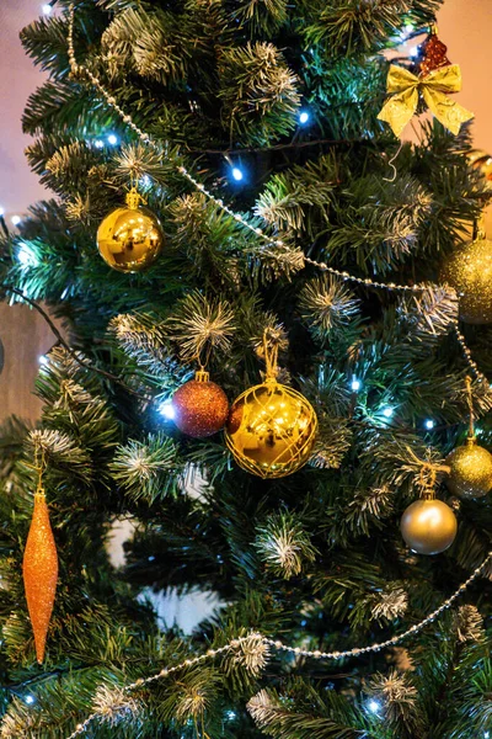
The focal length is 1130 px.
Let me know the length of the orange glitter icicle ornament at <39, 572>. No need to be exact. Say it as you would aloud.

fifteen centimetres

What's the depth to the gold ornament ball at <271, 430>? No need to be exact. Say it as you would aloud.

ninety-six centimetres

How long is the ornament string loop at <470, 407> in reality? No need to be exact. Say it as you would aloud.

six centimetres

